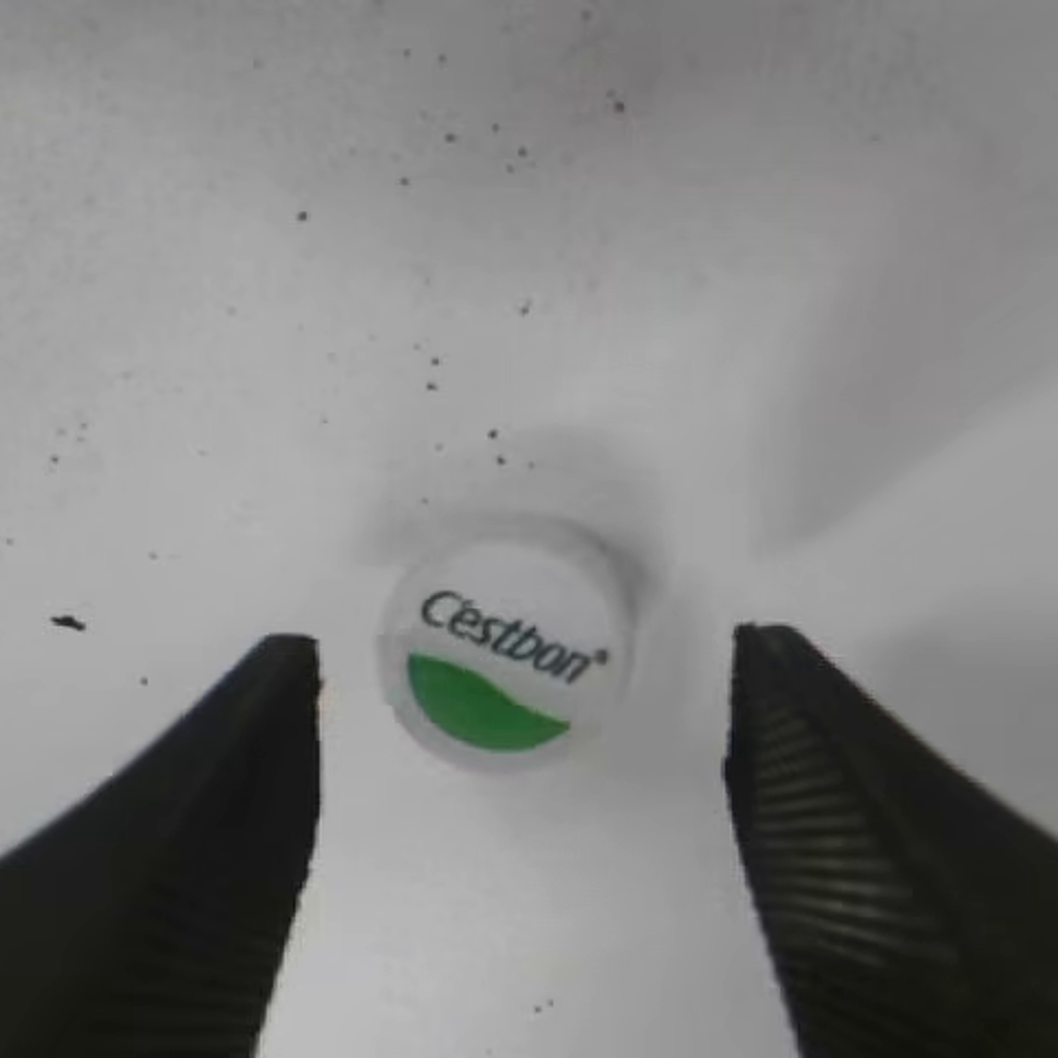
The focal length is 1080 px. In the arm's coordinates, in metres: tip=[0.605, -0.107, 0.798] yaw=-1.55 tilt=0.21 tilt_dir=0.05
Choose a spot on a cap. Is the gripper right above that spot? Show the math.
Cap: at (503, 640)
Going straight down, the gripper lands at: (529, 680)
Offset right in the picture ≈ -0.003 m
Offset up in the picture ≈ 0.005 m
Picture right, in the arm's axes = (cos(yaw), sin(yaw)) = (cos(-1.55), sin(-1.55)) = (0.021, -1.000)
Picture up, in the arm's axes = (-sin(yaw), cos(yaw)) = (1.000, 0.021)
Move = offset right * picture right + offset up * picture up = -0.003 * (0.021, -1.000) + 0.005 * (1.000, 0.021) = (0.005, 0.003) m
Target = tip + move = (0.605, -0.107) + (0.005, 0.003) = (0.610, -0.104) m
Length of the move = sqrt(0.005^2 + 0.003^2) = 0.006 m
Lined up (within 0.02 m)? 0.006 < 0.02, so yes
